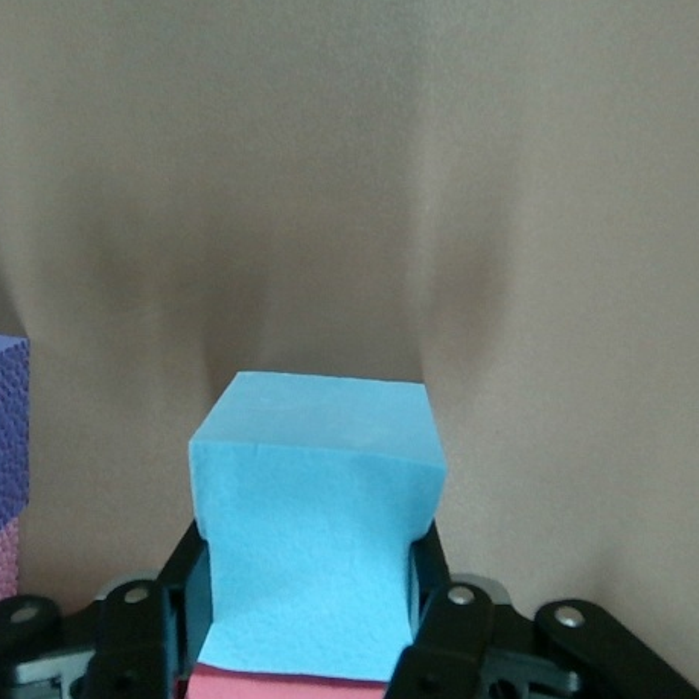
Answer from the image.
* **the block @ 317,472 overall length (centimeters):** 8.0
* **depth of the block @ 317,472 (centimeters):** 13.5
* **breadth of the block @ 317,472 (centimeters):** 5.4
